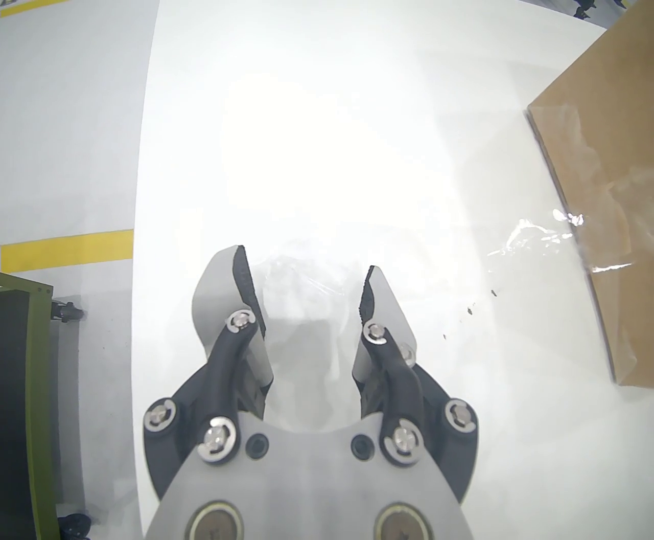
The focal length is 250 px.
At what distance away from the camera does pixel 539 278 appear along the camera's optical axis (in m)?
0.16

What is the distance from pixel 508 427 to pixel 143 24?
1.75 meters

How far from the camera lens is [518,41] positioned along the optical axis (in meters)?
0.22

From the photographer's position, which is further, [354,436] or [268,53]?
[268,53]

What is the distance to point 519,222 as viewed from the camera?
0.17 meters

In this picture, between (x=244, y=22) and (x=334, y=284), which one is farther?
(x=244, y=22)

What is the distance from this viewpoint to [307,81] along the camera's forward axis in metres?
0.17

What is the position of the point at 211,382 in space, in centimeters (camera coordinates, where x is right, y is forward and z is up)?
(-3.0, 7.1, -3.2)

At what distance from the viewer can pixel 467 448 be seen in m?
0.06

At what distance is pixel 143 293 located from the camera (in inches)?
5.14

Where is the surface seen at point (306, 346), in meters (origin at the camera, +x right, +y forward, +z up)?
(-0.004, 0.135, -0.040)

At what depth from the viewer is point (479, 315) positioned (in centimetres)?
15.2

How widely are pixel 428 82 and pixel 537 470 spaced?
286 millimetres

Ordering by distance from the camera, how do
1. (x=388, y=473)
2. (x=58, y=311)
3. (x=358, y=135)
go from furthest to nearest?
(x=58, y=311) > (x=358, y=135) > (x=388, y=473)

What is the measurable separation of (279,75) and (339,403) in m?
0.22

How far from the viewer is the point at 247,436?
60mm

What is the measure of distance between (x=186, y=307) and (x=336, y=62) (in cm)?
20.9

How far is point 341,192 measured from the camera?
159 mm

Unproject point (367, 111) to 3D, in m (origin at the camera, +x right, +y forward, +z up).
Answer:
(0.040, 0.176, 0.120)

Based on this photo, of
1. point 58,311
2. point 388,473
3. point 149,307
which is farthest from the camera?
point 58,311

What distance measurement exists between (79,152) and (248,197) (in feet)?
3.63

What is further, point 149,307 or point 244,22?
point 244,22

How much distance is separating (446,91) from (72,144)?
1.21 metres
